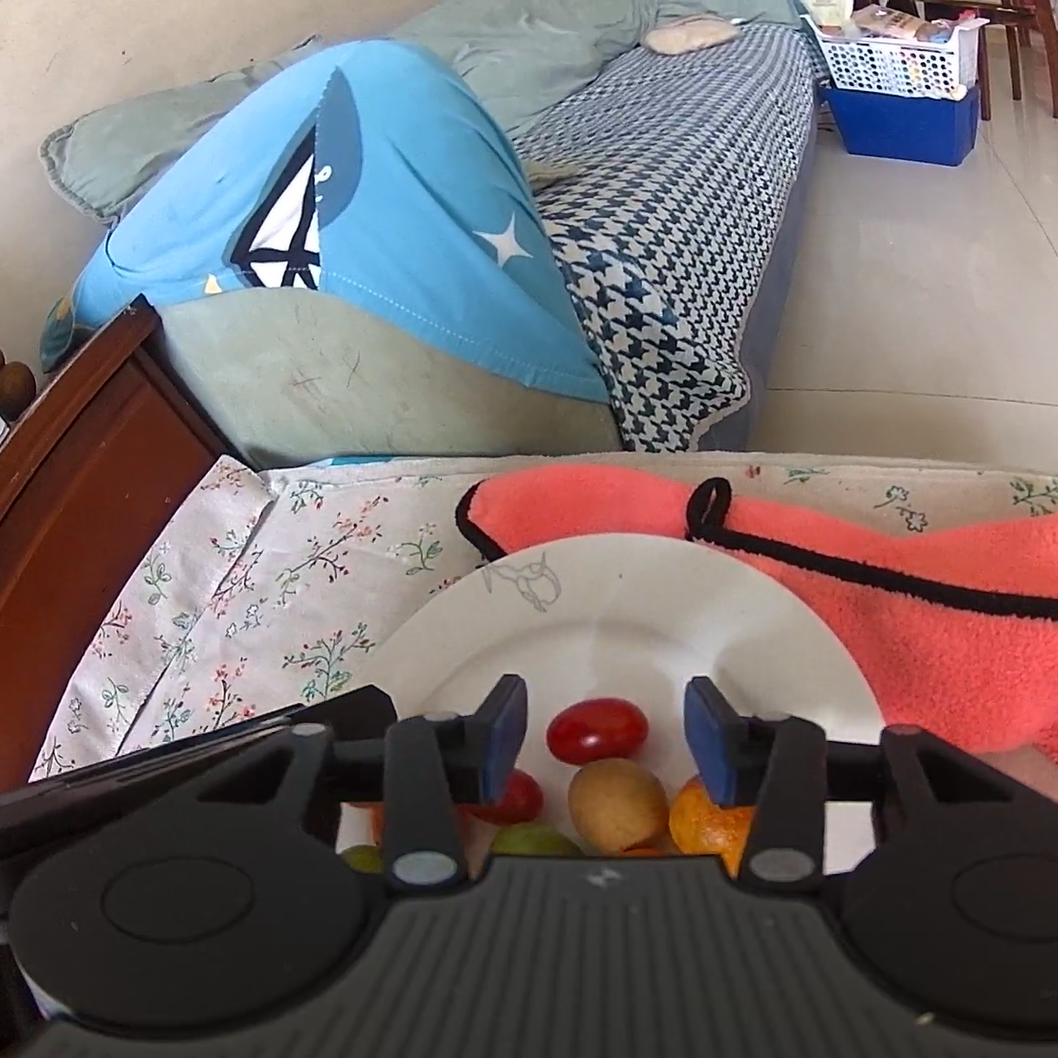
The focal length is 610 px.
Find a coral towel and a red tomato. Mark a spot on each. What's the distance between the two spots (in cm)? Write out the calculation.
Coral towel: at (977, 619), depth ≈ 13.3 cm
Red tomato: at (599, 731), depth ≈ 17.0 cm
Gap across the image ≈ 10.3 cm
Depth gap = 17.0 - 13.3 = 3.7 cm
Straight-line distance = √(gap across the image² + depth gap²) = √(10.3² + 3.7²) = 10.9 cm
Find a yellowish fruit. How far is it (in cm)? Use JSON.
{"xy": [617, 804], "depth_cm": 15.0}
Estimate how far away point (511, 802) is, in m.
0.170
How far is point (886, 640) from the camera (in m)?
0.149
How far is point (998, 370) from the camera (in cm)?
66.7
